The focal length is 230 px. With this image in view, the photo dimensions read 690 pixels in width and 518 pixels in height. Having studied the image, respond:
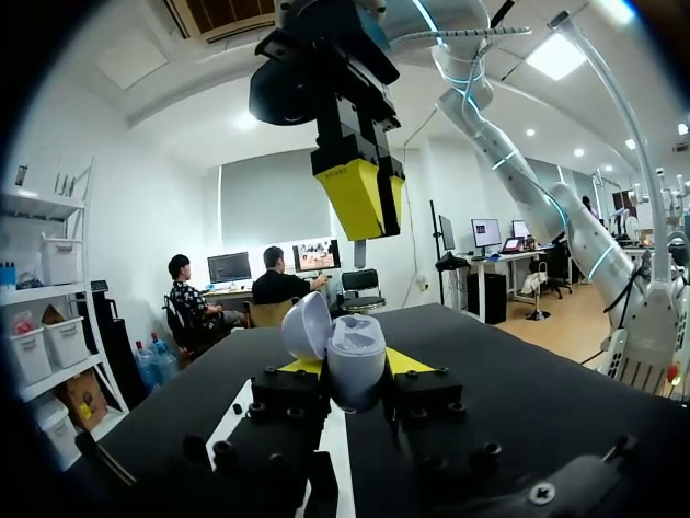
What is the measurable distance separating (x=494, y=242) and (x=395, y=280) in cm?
138.0

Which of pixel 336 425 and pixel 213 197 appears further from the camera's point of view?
pixel 213 197

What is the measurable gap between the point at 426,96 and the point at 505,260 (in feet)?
6.336

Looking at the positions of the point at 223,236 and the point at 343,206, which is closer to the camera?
the point at 343,206

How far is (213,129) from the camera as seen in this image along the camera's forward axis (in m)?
1.938

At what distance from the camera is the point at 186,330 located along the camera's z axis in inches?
62.48

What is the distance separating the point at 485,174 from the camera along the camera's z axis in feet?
9.244

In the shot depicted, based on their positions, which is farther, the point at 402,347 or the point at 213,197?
the point at 213,197

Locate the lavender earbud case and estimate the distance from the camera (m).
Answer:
(355, 358), 0.077 m

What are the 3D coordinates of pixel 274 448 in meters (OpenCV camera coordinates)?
(-0.020, 0.050, 0.044)

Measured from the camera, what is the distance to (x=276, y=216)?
2901mm

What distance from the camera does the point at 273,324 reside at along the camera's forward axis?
62.04 inches

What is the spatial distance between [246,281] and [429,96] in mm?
2802

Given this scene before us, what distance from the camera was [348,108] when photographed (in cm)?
10.2

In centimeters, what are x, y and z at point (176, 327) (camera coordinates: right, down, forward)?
(-150.3, 60.0, 158.6)

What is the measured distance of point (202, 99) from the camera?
4.599 ft

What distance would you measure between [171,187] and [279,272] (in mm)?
1877

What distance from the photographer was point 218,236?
9.458ft
